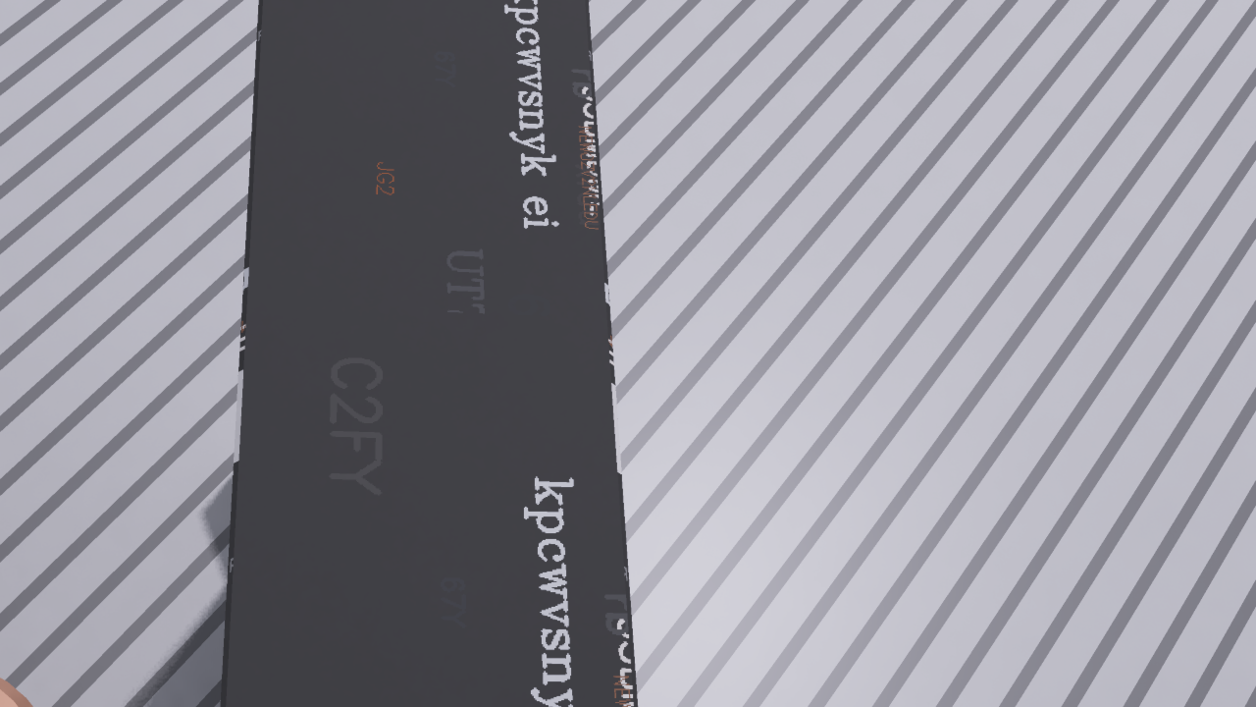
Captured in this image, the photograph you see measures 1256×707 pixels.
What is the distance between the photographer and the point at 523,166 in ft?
1.188

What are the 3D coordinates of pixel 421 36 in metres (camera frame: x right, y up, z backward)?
(-0.037, 0.056, -0.376)

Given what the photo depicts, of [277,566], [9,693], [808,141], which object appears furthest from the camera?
[808,141]

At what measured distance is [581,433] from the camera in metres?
0.332

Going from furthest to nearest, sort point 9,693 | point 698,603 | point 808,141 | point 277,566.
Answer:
1. point 808,141
2. point 698,603
3. point 9,693
4. point 277,566

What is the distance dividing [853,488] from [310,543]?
406 millimetres

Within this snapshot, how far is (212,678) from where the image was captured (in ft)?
2.053

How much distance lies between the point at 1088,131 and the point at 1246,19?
0.344 feet

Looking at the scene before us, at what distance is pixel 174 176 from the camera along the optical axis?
0.732 m

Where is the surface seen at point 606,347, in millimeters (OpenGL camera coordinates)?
(-3, 1, -343)

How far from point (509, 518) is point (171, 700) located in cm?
32.9

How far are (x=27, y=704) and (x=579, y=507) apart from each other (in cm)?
30.7

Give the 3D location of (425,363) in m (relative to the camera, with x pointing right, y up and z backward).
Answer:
(-0.032, -0.002, -0.335)

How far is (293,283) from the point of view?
340 millimetres

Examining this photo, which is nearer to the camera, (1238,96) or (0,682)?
(0,682)

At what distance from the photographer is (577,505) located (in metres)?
0.324

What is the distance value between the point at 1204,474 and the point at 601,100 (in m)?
0.255

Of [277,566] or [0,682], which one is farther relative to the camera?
[0,682]

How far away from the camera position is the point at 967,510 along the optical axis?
702 mm

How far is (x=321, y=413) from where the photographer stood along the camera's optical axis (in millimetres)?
327

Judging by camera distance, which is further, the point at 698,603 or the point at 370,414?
the point at 698,603

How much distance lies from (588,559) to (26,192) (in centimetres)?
45.4

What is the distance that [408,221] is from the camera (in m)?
0.351
